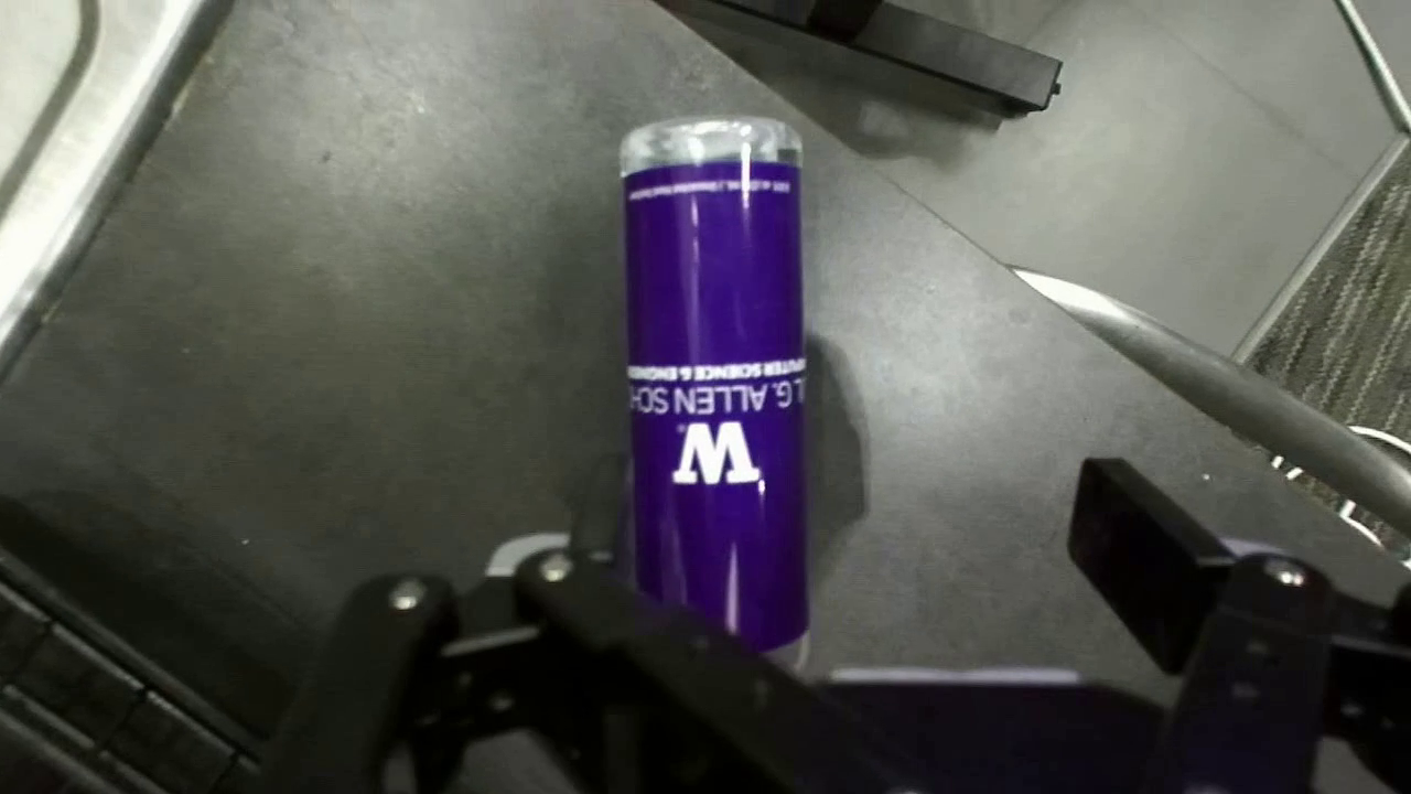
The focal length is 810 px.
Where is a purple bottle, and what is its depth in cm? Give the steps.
Location: (717, 387)
Opposite edges: (628, 388), (805, 383)
Span in pixels = √((805 - 628)² + (388 - 383)²) = 177 px
Physical span ≈ 4.4 cm
Depth = focal length × physical span / span in pixels = 810 × 4.4 / 177 = 20.1 cm
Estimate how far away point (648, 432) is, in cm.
19.6
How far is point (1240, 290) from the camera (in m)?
1.123
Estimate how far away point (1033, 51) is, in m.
1.015
